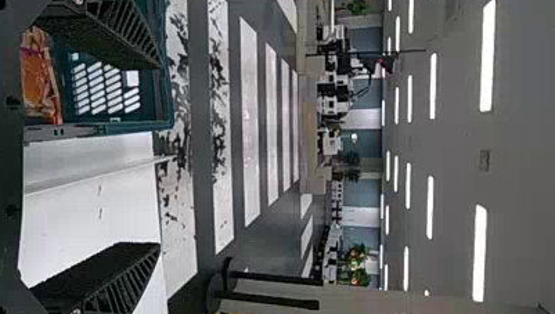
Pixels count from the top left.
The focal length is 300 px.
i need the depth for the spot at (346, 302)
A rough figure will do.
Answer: Around 2.6 m.
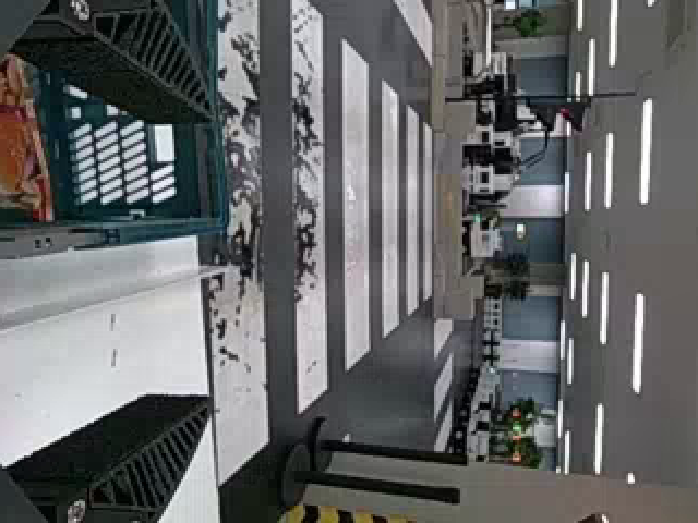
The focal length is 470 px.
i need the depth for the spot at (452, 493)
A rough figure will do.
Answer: Around 2.2 m.
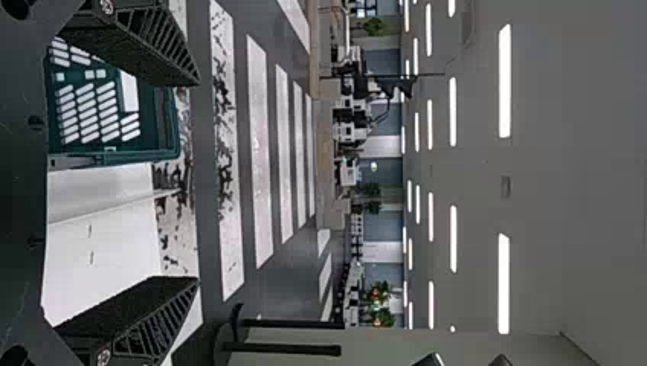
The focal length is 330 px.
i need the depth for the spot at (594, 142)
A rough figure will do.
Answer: Around 2.3 m.
